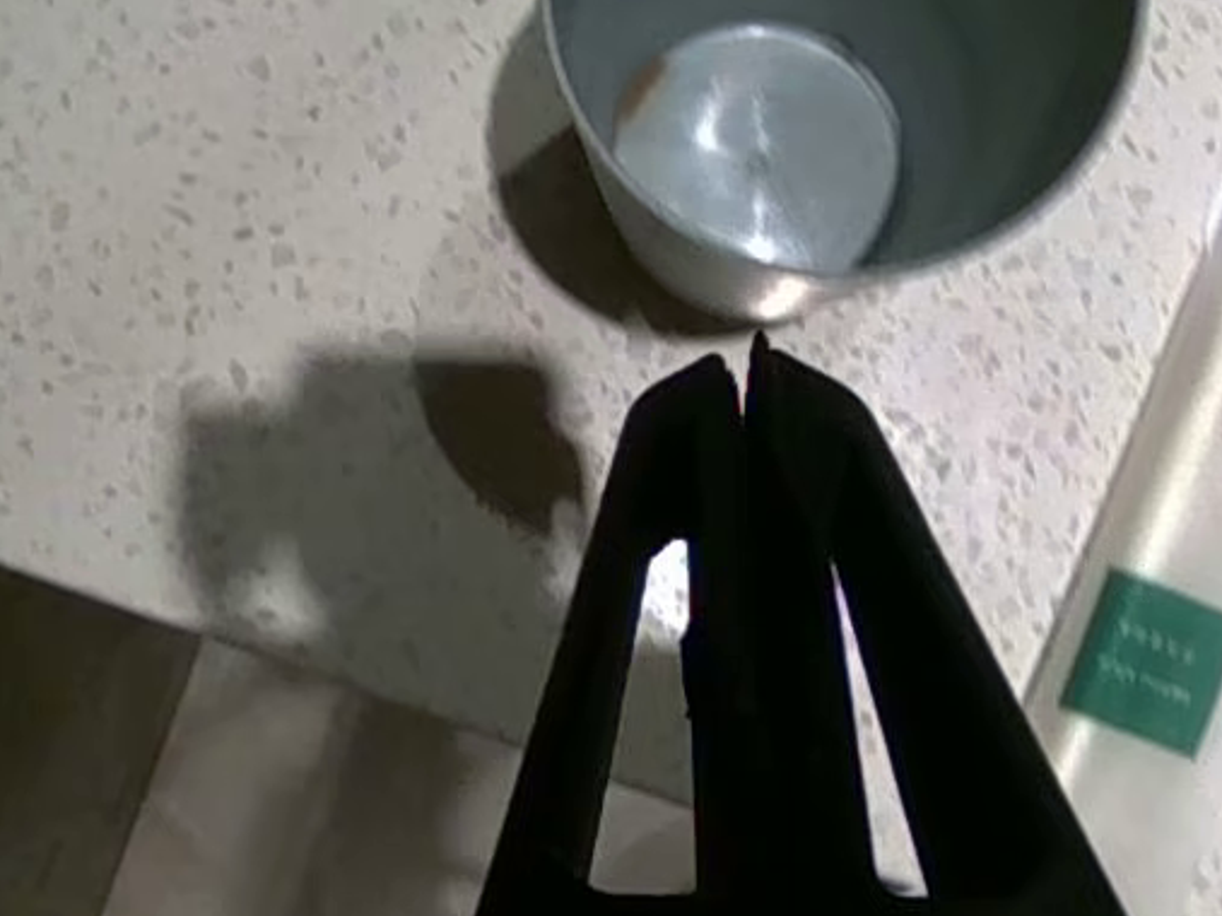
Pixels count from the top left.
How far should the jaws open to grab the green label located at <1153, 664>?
~2.7 centimeters
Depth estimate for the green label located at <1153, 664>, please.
~29.5 centimeters
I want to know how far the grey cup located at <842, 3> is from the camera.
~28.9 centimeters
